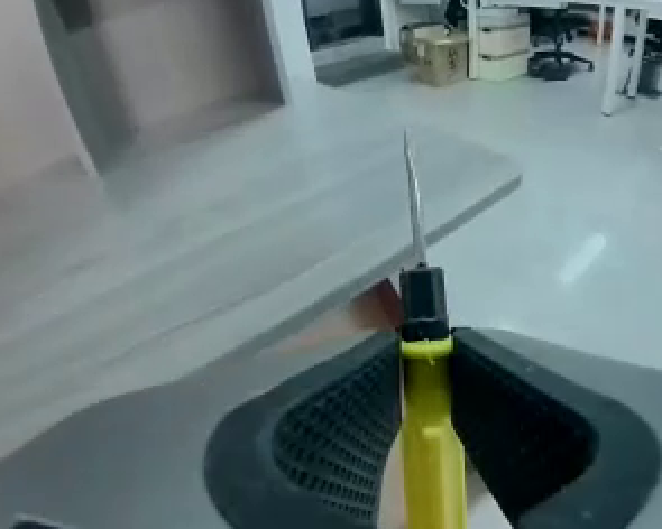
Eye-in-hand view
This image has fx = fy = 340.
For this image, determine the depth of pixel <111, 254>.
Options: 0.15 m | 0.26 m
0.26 m
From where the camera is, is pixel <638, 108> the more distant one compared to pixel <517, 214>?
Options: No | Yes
Yes
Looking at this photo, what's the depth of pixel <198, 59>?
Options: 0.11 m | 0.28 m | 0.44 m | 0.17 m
0.44 m
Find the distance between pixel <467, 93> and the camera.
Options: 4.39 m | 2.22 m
2.22 m
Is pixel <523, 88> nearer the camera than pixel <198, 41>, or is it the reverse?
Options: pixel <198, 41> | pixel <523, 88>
pixel <198, 41>
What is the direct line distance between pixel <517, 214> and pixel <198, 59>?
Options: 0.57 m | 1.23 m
1.23 m
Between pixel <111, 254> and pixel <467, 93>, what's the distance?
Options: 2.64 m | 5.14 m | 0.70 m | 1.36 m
2.64 m
